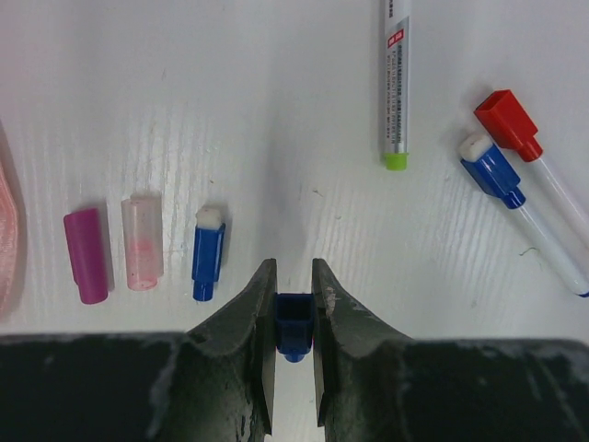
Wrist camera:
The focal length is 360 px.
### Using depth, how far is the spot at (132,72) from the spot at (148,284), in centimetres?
8.8

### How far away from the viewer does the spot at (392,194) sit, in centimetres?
16.6

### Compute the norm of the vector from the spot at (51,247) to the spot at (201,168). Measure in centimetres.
7.4

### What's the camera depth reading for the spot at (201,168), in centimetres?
15.3

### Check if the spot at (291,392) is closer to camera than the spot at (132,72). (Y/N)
N.

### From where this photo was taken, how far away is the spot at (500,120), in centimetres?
15.2

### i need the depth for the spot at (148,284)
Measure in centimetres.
15.7

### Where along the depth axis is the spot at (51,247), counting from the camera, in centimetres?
15.4

